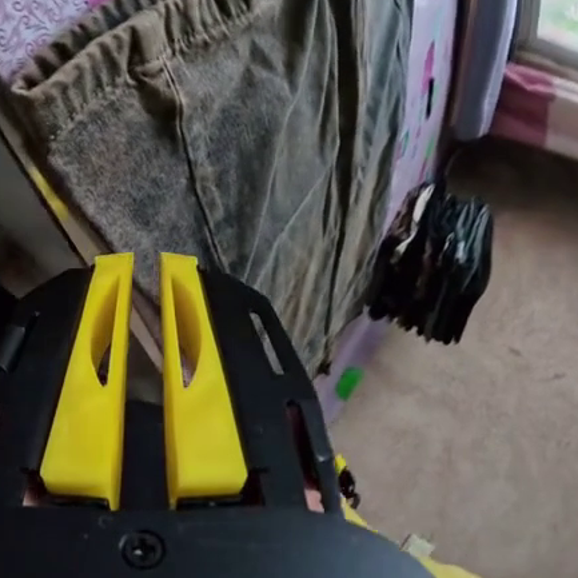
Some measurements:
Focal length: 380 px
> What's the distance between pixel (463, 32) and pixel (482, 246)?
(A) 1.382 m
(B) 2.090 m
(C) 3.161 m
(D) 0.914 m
D
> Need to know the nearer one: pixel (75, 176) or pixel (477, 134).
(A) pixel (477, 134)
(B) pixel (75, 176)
B
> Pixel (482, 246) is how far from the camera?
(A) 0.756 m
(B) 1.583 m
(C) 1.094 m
C
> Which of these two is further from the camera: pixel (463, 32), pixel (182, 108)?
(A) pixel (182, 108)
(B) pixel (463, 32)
B
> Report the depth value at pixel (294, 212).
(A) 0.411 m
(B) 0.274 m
A
